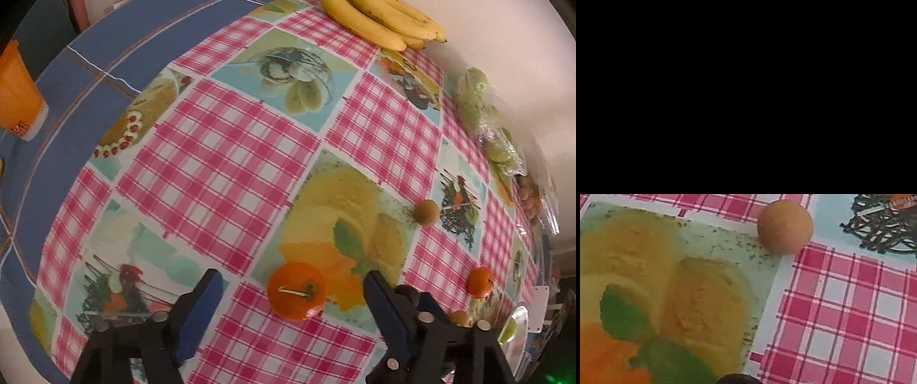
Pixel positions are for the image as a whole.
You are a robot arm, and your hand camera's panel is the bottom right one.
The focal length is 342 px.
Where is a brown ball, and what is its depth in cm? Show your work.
Position in the image: (784, 228)
Opposite edges: (756, 227), (813, 227)
Size in pixels = 813 − 756 = 57 px
True size ≈ 2.6 cm
Depth = focal length × true size ÷ size in pixels = 342 × 2.6 ÷ 57 = 15.6 cm
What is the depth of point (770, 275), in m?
0.159
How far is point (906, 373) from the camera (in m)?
0.135
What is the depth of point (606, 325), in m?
0.156
